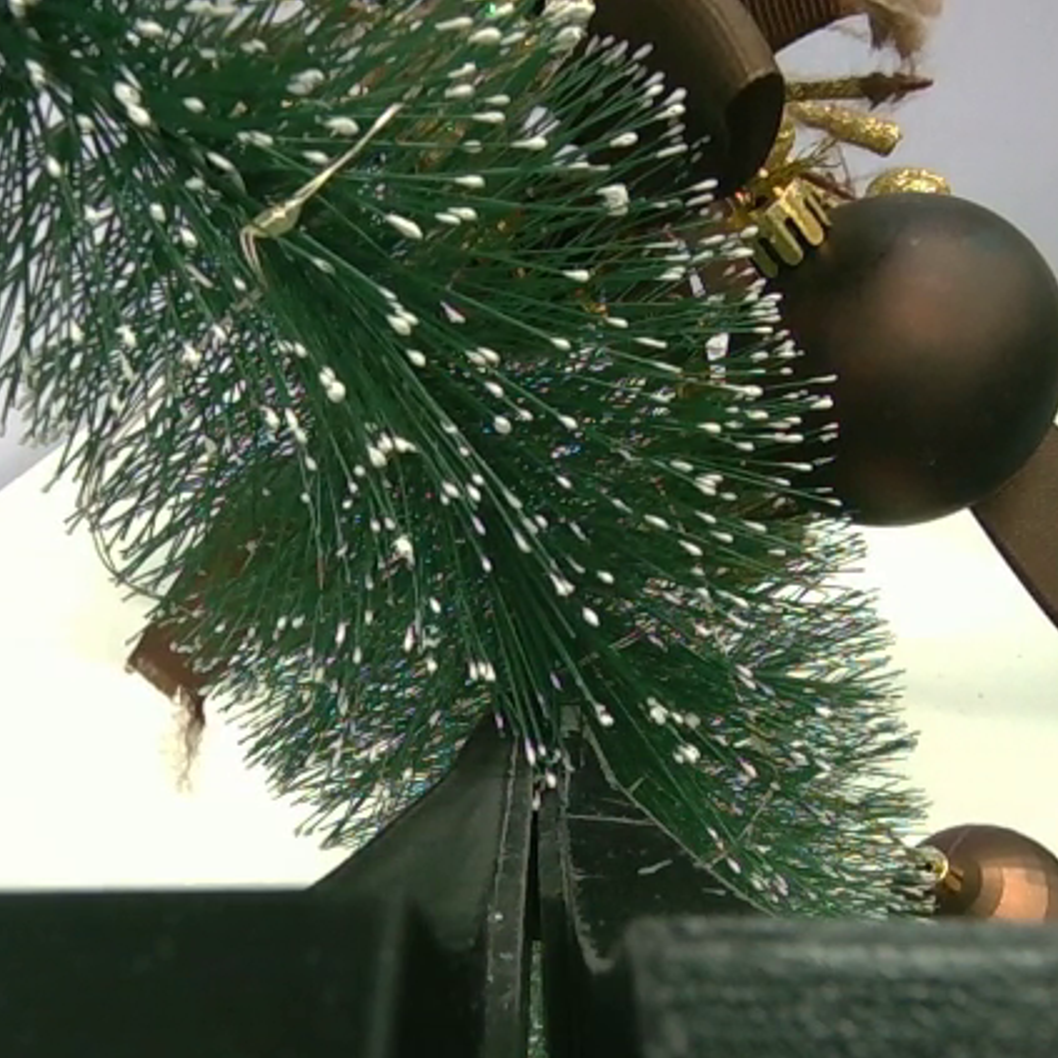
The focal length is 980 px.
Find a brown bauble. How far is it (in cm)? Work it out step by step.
Pixel: (924, 303)
Edge pixels: (895, 194), (968, 503)
Span in pixels = sqrt((968 - 895)^2 + (503 - 194)^2) = 318 px
Real span: about 4.5 cm
Distance from the camera = focal length * real span / span in pixels = 980 * 4.5 / 318 = 13.9 cm
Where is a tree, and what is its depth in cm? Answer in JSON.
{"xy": [333, 273], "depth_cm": 9.8}
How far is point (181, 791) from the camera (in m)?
0.462
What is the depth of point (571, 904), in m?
0.073
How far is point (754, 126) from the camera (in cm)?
12.5
